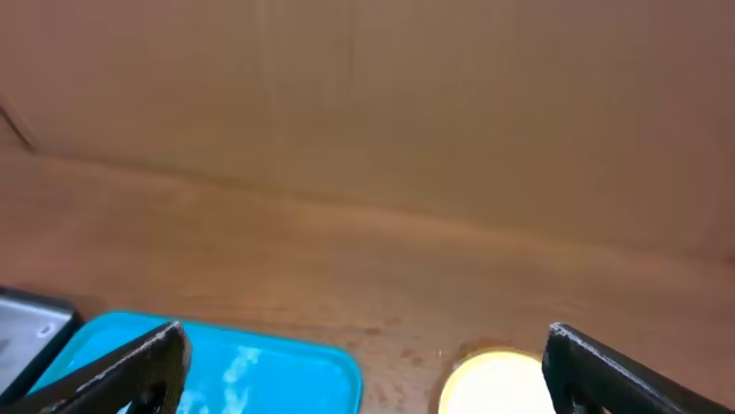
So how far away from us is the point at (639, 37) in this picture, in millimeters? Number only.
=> 448
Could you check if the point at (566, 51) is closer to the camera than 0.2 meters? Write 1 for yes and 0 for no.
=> 0
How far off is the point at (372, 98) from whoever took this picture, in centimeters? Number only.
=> 59.0
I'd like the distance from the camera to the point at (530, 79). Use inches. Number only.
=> 20.2
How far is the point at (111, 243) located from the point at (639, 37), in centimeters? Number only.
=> 86.5
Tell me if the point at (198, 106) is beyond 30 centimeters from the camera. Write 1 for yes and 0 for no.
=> 1
